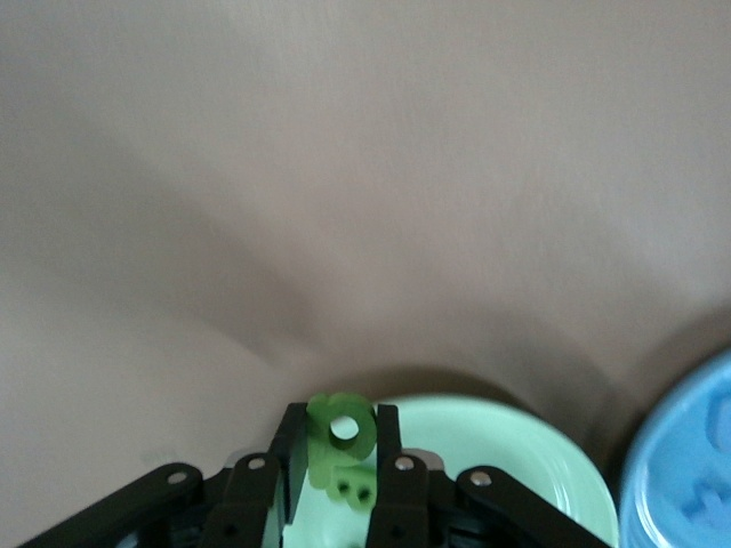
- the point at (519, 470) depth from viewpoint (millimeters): 238
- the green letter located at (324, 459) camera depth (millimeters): 151
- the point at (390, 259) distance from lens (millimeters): 215
